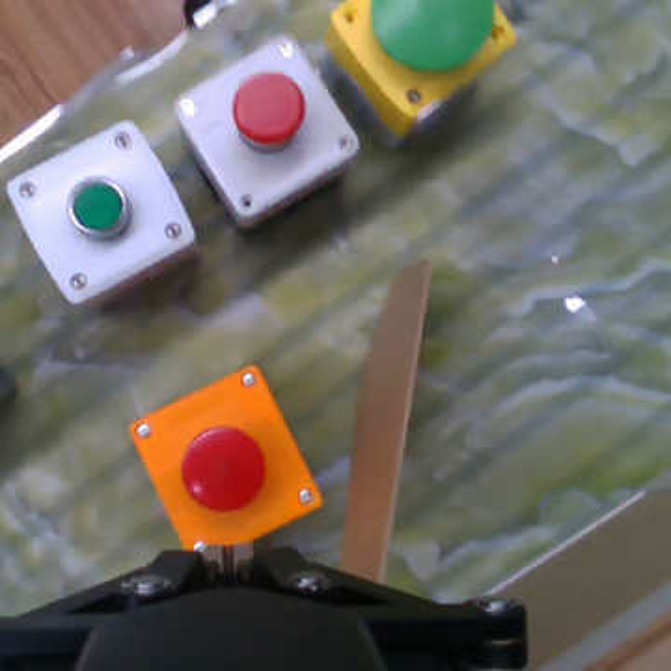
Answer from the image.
**How far away from the viewer does the button at (224, 465) sit? Report lengths in centimetres. Just the number.**
39.1

**Find the true width of the button at (224, 465). Report lengths in centimetres. Just the number.**
3.9

**Report the depth value at the stick at (381, 448). Report lengths in centimetres. Just the number.**
39.8

**Please determine how far apart the button at (224, 465) and the stick at (381, 448) are. Report lengths in centimetres. Just the number.**
7.4

